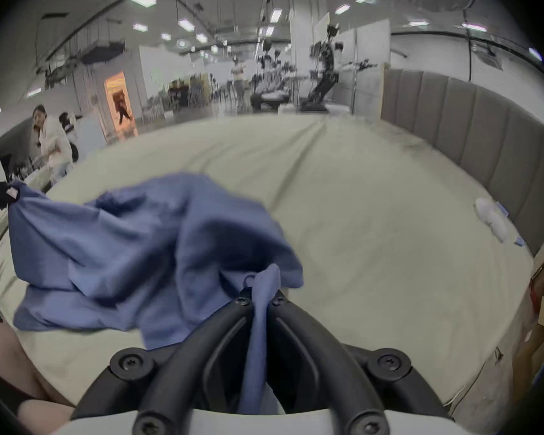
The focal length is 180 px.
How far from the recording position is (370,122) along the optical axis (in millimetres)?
768

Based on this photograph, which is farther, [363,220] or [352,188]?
[352,188]

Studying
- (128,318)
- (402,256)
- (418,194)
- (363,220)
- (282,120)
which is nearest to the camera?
(128,318)

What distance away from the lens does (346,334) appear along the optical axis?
5.22 inches

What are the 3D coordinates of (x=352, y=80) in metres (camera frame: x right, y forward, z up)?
(1.523, 2.494, 2.484)

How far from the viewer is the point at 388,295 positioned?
0.512 ft

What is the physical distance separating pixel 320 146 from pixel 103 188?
1.995ft

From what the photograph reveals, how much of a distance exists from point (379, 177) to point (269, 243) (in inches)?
12.26

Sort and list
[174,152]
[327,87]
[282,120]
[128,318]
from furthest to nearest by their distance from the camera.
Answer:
[327,87]
[282,120]
[174,152]
[128,318]

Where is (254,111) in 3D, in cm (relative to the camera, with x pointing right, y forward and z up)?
(-35.2, 355.7, 234.5)

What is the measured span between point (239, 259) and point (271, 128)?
0.574m

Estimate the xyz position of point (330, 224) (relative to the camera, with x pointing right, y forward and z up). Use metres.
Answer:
(0.079, 0.237, -0.009)

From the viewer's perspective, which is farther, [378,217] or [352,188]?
[352,188]

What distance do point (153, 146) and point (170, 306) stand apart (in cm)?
69.7

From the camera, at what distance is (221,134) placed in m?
0.576

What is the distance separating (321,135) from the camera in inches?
21.05

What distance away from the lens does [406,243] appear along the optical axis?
0.205 metres

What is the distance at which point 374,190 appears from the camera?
298 mm

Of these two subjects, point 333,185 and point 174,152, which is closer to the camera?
point 333,185

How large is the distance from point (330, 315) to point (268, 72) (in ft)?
13.550

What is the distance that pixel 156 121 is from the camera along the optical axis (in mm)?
4414

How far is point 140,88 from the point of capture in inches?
169.41

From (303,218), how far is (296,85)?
13.595ft
